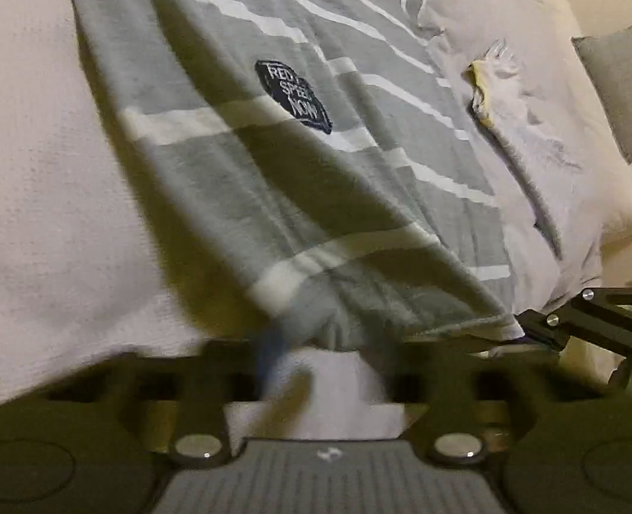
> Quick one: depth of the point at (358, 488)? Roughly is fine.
about 6 centimeters
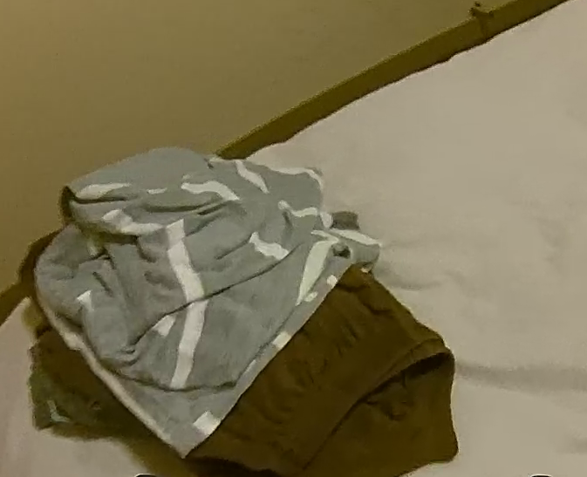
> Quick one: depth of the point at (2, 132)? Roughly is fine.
about 118 centimeters
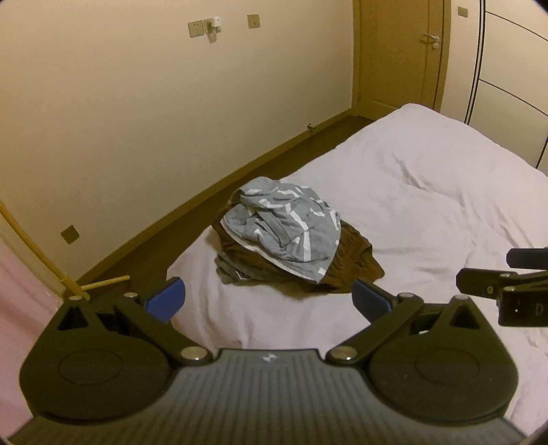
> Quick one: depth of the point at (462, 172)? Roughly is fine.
about 71 centimeters
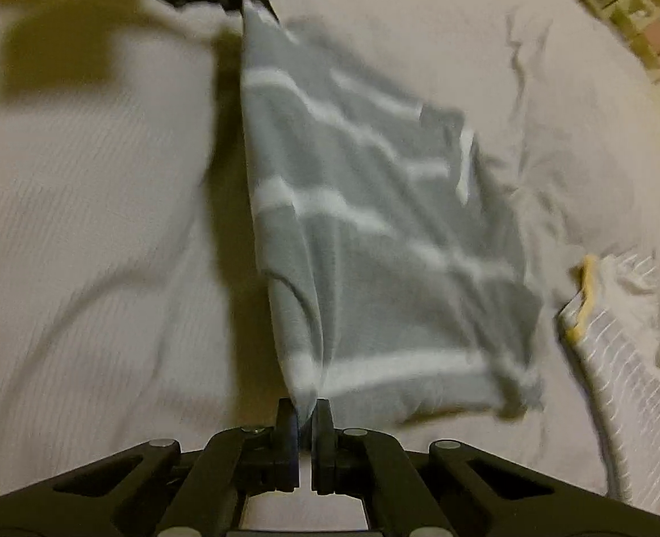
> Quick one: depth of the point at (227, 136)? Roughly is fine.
about 22 centimeters
